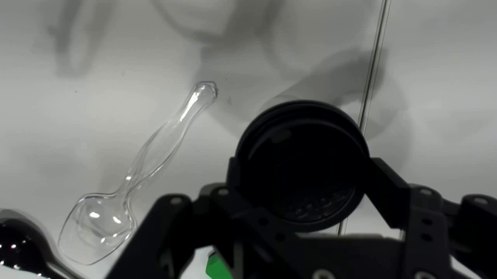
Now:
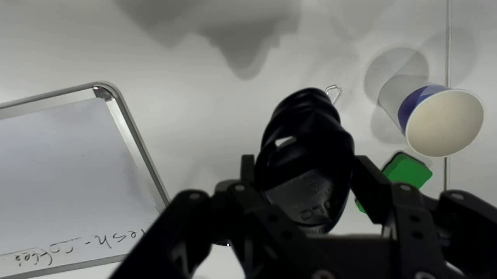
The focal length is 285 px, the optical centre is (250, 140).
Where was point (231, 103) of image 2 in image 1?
[56, 56]
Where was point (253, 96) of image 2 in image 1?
[90, 57]
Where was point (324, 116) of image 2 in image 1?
moved
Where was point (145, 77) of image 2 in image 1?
out of view
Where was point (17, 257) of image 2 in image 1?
out of view
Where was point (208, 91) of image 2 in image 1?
[23, 25]
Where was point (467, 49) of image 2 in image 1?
[392, 95]
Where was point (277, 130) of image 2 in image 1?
moved
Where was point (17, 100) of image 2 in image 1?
out of view
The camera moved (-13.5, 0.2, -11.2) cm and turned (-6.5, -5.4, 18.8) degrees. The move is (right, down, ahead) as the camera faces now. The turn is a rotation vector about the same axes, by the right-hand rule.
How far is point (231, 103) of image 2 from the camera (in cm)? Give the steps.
Match in image 1: (56, 56)
Lens distortion: small
Corrected for the turn = (56, 56) rotated by (6.5, 5.4, -18.8) degrees = (67, 88)
Shift in x = 67 − 231 = -164 px
Pixels from centre = 67 − 250 = -183 px
Depth = (focal length × move right − pixels from centre × move ahead) / shift = (285 × (-13.5) − (-183) × (-11.2)) / (-164) = (-3847.5 − 2049.6) / (-164) = -5897.1 / (-164) = 36.0 cm
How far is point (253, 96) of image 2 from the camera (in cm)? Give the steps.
Match in image 1: (90, 57)
Lens distortion: small
Corrected for the turn = (90, 57) rotated by (6.5, 5.4, -18.8) degrees = (97, 78)
Shift in x = 97 − 253 = -156 px
Pixels from centre = 97 − 250 = -153 px
Depth = (focal length × move right − pixels from centre × move ahead) / shift = (285 × (-13.5) − (-153) × (-11.2)) / (-156) = (-3847.5 − 1713.6) / (-156) = -5561.1 / (-156) = 35.6 cm
